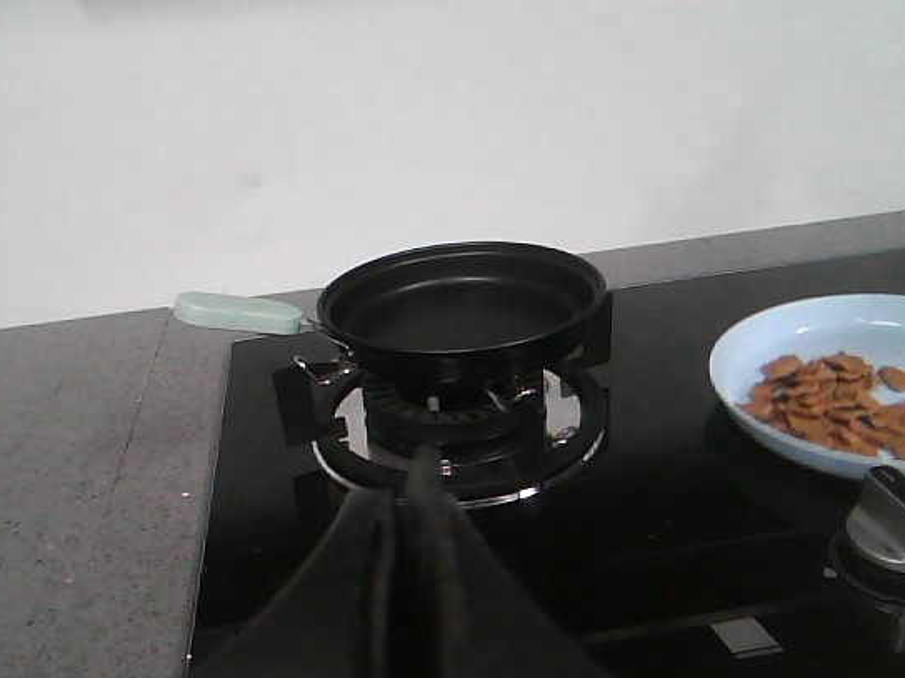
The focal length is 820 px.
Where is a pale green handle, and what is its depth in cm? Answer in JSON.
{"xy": [202, 309], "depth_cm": 40.5}
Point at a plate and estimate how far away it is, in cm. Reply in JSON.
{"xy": [887, 329], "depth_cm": 52.3}
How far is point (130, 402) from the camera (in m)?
0.581
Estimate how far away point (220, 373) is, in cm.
60.7
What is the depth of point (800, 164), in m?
0.756
